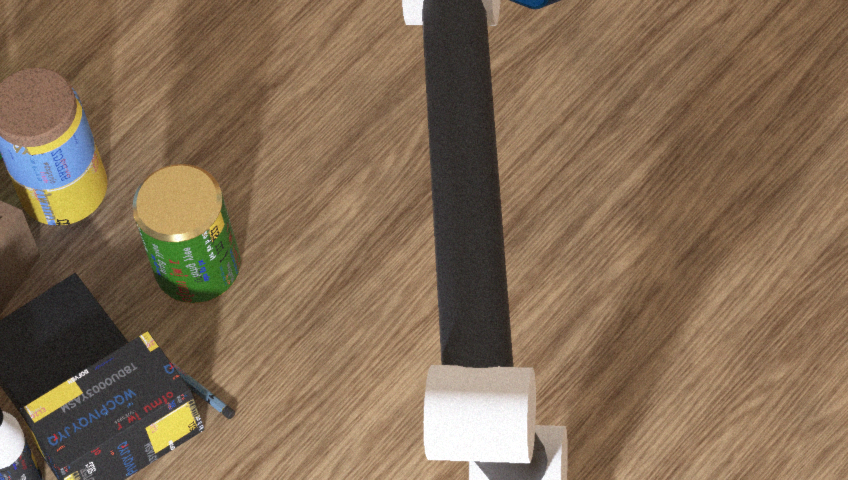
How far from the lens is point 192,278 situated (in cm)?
257.3

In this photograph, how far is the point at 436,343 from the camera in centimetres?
257.1

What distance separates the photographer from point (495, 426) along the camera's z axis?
6.625 ft

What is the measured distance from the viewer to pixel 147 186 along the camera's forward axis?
2.546m

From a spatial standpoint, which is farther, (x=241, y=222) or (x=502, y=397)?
(x=241, y=222)

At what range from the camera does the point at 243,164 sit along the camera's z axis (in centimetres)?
267.9

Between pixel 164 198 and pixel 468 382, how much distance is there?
0.577 meters

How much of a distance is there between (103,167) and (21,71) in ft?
0.422

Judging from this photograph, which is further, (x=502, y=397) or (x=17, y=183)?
(x=17, y=183)

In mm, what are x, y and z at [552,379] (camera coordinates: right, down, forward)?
(105, 114, 2543)

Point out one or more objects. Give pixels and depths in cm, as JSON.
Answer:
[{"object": "can", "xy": [187, 233], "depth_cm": 252.0}, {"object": "pencil", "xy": [206, 394], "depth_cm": 255.8}]

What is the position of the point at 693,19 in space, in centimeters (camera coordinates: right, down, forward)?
(23.4, -19.2, 271.0)

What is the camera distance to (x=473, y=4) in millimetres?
2293

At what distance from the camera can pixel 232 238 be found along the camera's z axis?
258.4 cm

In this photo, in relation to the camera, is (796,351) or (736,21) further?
(736,21)

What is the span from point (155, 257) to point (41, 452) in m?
0.184

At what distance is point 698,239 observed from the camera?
102.24 inches

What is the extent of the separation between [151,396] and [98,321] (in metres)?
0.111
